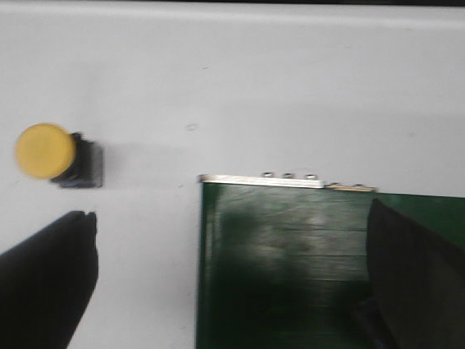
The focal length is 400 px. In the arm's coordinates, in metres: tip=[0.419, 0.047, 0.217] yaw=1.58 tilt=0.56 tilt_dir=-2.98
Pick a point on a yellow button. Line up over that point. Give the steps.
Yellow button: at (45, 149)
Going straight down, the gripper lands at: (245, 242)
Gap right in the picture ~ -0.129 m
Gap up in the picture ~ 0.055 m
Picture right, in the arm's axes = (cos(yaw), sin(yaw)) = (cos(1.58), sin(1.58)) = (-0.009, 1.000)
Picture up, in the arm's axes = (-sin(yaw), cos(yaw)) = (-1.000, -0.009)
Move = gap right * picture right + gap up * picture up = -0.129 * (-0.009, 1.000) + 0.055 * (-1.000, -0.009) = (-0.054, -0.129) m
Goal = tip + move = (0.419, 0.047) + (-0.054, -0.129) = (0.365, -0.082) m
Length of the move = sqrt((-0.054)**2 + (-0.129)**2) = 0.140 m
Lined up already (within 0.02 m)? 0.140 >= 0.02, so no
